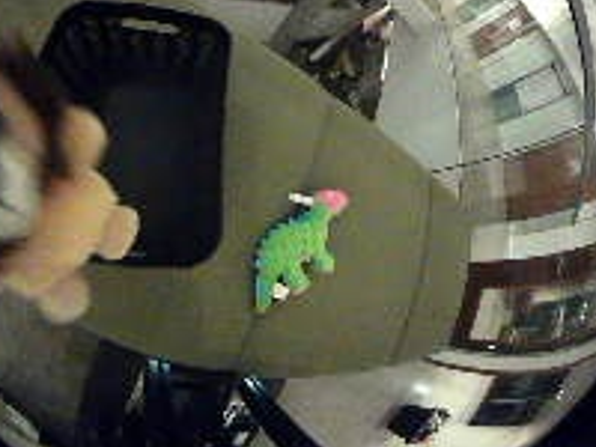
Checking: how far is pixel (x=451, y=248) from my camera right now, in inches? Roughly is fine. 38in, roughly.
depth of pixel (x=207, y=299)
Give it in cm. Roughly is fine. Roughly 42cm from the viewpoint.
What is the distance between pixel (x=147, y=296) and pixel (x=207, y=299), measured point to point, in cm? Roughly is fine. Just about 11cm.
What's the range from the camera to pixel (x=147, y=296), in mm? 367mm from the camera.
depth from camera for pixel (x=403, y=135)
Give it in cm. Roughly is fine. That's 311cm.
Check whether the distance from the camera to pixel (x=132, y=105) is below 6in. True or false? False.
